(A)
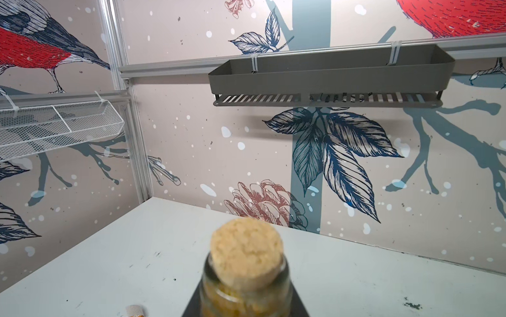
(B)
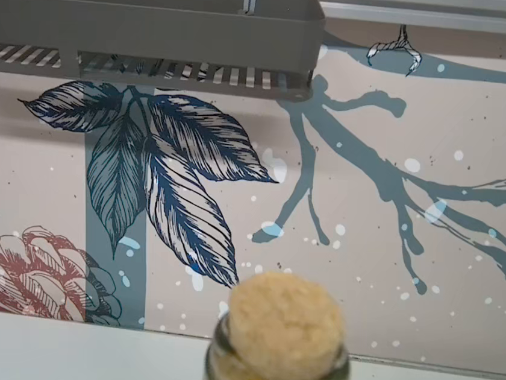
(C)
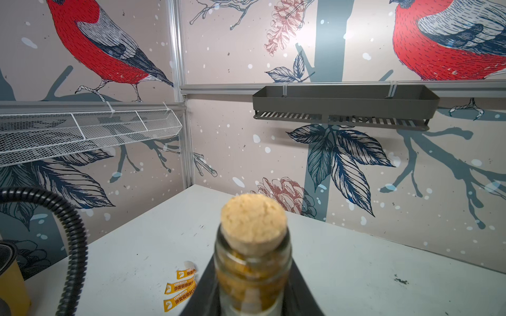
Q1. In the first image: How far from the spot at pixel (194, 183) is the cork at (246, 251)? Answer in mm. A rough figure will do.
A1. From the cork at (246, 251) to the spot at pixel (194, 183) it is 714 mm.

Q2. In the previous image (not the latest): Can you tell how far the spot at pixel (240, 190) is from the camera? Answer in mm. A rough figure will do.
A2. Seen from the camera, the spot at pixel (240, 190) lies at a depth of 527 mm.

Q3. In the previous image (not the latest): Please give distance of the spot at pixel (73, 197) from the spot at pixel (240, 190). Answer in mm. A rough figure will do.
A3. As the crow flies, the spot at pixel (73, 197) to the spot at pixel (240, 190) is 225 mm.

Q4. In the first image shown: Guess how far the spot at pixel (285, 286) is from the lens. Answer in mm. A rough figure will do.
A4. The spot at pixel (285, 286) sits 68 mm from the camera.

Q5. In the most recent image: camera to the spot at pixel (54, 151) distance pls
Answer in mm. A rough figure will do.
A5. The z-distance from the camera to the spot at pixel (54, 151) is 413 mm.

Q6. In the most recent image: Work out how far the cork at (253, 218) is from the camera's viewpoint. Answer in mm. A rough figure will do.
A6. From the lens, the cork at (253, 218) is about 60 mm away.

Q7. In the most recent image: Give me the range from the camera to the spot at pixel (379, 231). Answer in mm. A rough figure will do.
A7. The spot at pixel (379, 231) appears at a camera distance of 576 mm.

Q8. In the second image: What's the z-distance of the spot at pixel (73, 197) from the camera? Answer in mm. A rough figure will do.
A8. The range from the camera to the spot at pixel (73, 197) is 523 mm.

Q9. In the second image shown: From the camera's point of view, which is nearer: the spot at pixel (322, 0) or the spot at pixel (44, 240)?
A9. Out of the spot at pixel (322, 0) and the spot at pixel (44, 240), closest to the camera is the spot at pixel (322, 0).

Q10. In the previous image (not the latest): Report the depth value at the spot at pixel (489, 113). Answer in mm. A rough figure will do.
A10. The distance from the camera to the spot at pixel (489, 113) is 497 mm.

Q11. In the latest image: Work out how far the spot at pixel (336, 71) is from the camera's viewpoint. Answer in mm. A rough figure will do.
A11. The range from the camera to the spot at pixel (336, 71) is 538 mm.

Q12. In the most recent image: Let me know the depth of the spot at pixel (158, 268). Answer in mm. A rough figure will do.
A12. From the lens, the spot at pixel (158, 268) is about 435 mm away.

